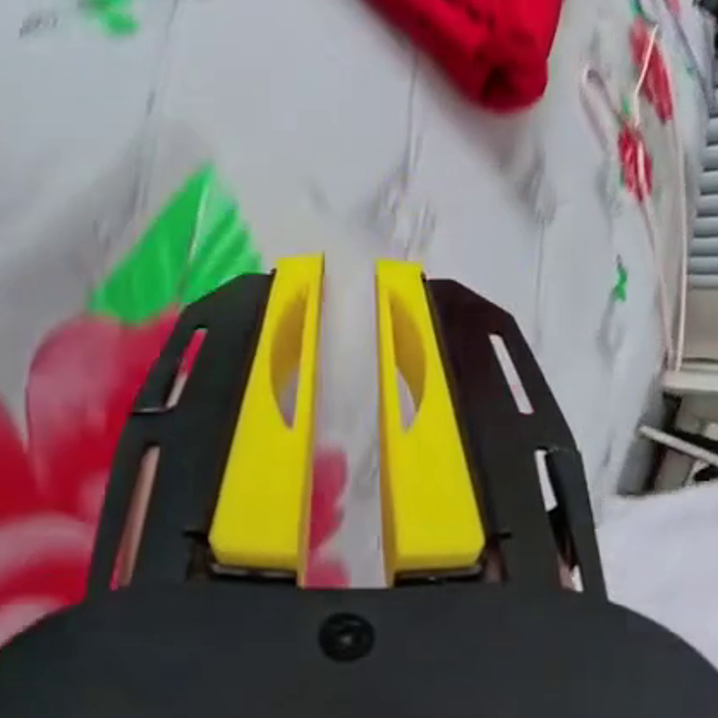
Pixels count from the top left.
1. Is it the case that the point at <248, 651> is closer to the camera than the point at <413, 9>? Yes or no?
Yes
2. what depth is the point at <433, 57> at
The depth is 0.214 meters.
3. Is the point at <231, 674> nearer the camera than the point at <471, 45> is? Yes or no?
Yes
